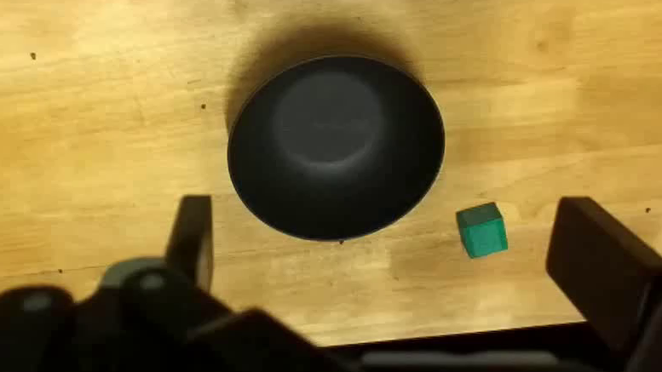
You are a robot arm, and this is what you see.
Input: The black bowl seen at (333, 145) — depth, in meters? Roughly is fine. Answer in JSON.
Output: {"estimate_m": 0.55}
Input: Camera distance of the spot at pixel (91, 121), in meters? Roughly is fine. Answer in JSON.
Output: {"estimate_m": 0.53}
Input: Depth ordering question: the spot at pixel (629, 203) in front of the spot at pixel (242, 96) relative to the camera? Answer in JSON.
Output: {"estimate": false}
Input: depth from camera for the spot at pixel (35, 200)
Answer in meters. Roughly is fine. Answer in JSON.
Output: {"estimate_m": 0.57}
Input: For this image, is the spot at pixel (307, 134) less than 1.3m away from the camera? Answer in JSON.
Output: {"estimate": true}
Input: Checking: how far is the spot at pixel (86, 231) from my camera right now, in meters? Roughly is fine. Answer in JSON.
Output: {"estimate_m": 0.59}
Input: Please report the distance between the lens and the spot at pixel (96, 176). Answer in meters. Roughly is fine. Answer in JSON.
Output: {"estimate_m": 0.56}
